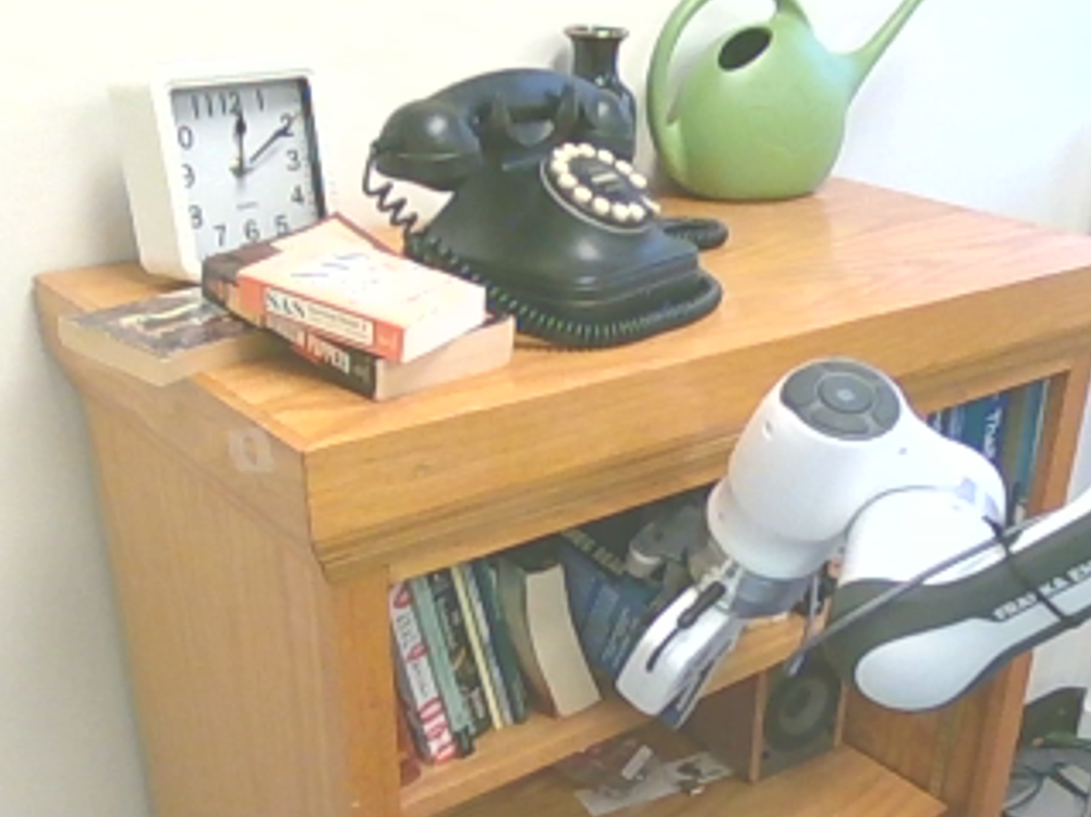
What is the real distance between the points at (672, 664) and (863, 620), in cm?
16.2
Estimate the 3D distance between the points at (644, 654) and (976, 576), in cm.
24.6
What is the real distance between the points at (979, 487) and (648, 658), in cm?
24.1
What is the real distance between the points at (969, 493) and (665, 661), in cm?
22.4
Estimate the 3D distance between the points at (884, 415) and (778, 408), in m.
0.062
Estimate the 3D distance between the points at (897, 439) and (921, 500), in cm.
4.5
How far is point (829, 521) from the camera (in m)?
0.833
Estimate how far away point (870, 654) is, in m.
0.784
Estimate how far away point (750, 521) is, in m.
0.853
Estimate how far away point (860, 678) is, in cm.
79.9
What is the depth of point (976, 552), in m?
0.808
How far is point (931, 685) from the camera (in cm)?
78.6
